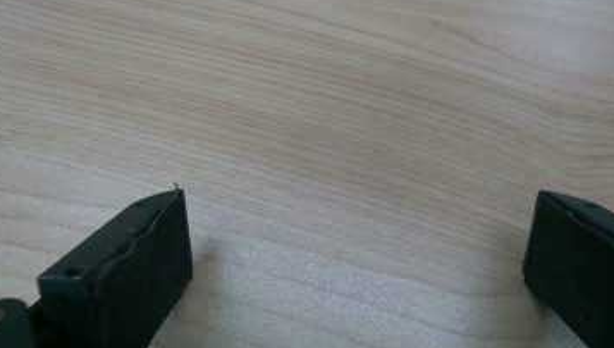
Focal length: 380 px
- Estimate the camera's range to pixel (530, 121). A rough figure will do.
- approx. 12 centimeters
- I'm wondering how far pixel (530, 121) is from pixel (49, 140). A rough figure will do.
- approx. 16 centimeters
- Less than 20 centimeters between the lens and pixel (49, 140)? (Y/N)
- Y
